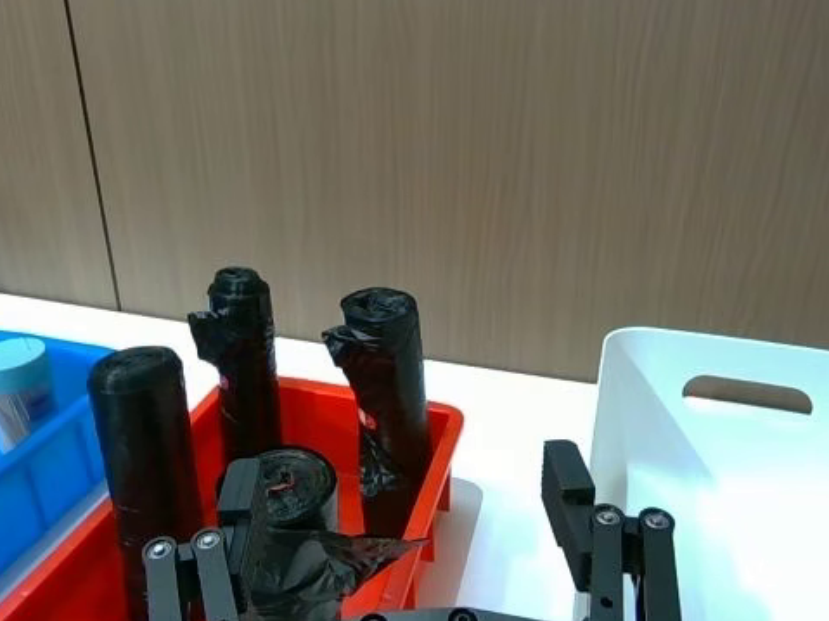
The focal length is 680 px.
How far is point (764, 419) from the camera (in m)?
0.455
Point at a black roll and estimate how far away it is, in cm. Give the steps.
Pixel: (139, 398)
Edges: (112, 493), (195, 480)
Size in pixels = sqrt((195 - 112)**2 + (493 - 480)**2) = 84 px
Real size ~ 4.1 cm
Depth = focal length * real size / size in pixels = 680 * 4.1 / 84 = 33.2 cm
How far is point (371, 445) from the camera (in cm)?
41.4
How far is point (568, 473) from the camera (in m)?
0.146
